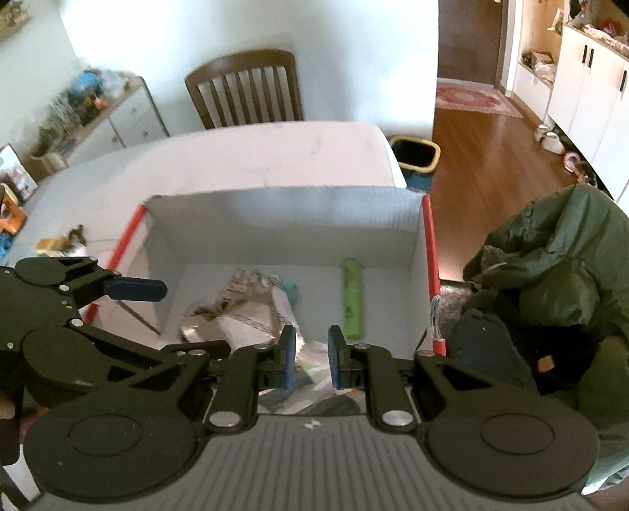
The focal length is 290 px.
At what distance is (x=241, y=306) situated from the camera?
0.850 feet

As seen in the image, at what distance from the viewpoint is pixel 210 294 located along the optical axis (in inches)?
12.56

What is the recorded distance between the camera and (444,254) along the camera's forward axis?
118.3 cm

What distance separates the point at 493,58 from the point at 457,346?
2845mm

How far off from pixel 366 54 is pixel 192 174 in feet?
2.941

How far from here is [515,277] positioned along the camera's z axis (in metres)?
0.475

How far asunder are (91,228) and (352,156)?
494 millimetres

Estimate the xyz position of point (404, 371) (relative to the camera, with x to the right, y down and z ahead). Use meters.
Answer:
(0.029, 0.034, 0.084)

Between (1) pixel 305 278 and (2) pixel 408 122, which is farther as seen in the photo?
(2) pixel 408 122

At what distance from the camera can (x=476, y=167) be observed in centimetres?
147.8

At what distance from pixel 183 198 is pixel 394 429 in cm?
27.0

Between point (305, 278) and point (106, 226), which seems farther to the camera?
point (106, 226)

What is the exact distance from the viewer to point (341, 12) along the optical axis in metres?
0.782

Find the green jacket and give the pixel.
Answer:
(566, 275)

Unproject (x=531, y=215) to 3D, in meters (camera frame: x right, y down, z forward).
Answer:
(0.422, -0.090, 0.445)

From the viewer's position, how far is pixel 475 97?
77.14 inches

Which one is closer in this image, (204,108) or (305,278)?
(305,278)

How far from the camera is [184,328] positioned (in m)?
0.252
